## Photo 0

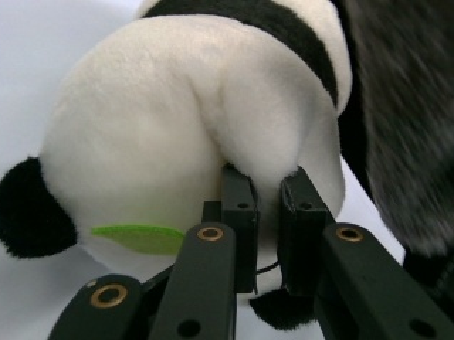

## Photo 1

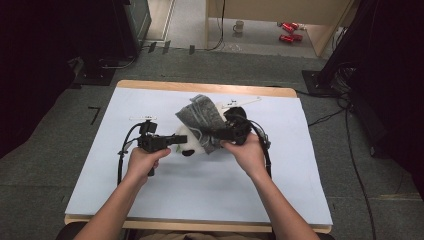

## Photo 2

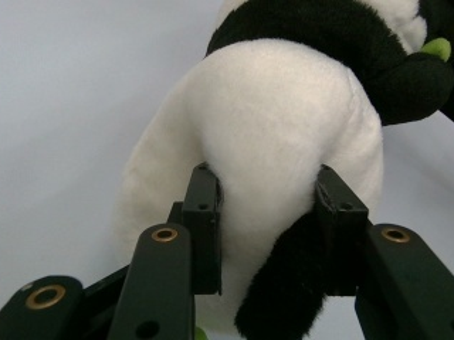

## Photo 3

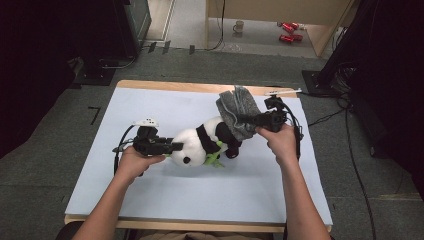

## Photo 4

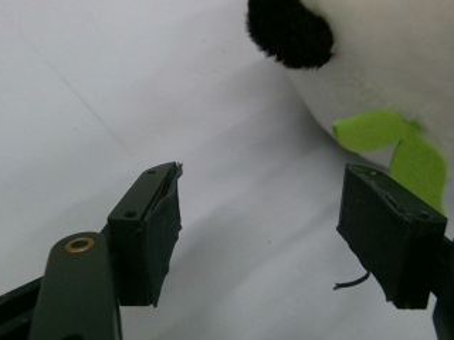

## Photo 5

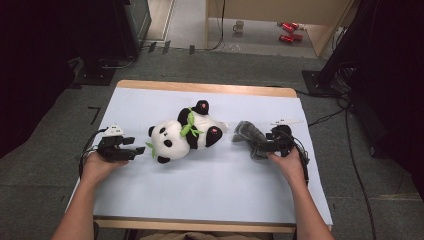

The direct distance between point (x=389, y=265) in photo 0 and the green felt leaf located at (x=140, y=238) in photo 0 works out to 84 millimeters.
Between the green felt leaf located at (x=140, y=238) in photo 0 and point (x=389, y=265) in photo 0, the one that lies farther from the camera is the green felt leaf located at (x=140, y=238) in photo 0.
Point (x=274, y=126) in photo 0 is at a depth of 92 millimeters.
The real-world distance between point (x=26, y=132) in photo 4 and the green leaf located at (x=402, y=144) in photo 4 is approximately 161 millimeters.
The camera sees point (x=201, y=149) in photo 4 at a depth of 151 millimeters.
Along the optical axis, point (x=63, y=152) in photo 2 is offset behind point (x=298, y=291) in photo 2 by 103 millimeters.
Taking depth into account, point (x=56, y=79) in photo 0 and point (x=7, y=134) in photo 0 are 56 millimeters apart.
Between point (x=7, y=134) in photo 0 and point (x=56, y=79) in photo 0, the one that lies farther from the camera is point (x=56, y=79) in photo 0.
